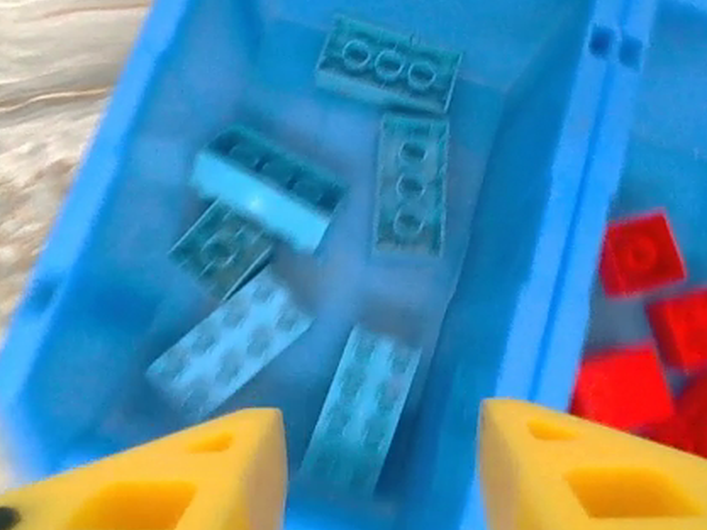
On screen, must the light blue lego at <373, 378> move down or up to reach the light blue plastic brick at <384, 68>?
A: down
B: up
B

Is the light blue lego at <373, 378> narrow enough to be grasped by fingers that can open only to 7 cm?
A: No
B: Yes
B

Is the light blue plastic brick at <384, 68> too wide for a parallel gripper with a 1.4 cm stroke?
A: Yes
B: No
A

